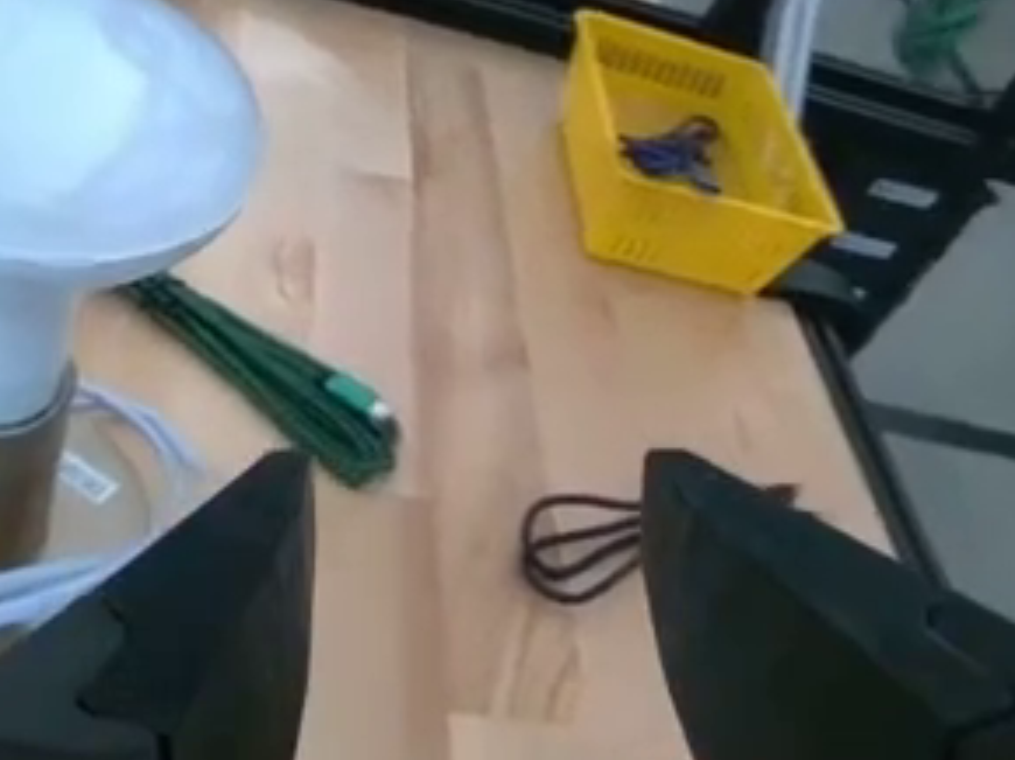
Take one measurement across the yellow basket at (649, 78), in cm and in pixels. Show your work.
Physical size ≈ 12.7 cm
Opposite edges: (566, 127), (828, 193)
Size in the image = √((828 − 566)² + (193 − 127)²) = 270 px
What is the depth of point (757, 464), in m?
0.467
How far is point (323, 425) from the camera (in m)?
0.397
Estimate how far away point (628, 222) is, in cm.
51.6
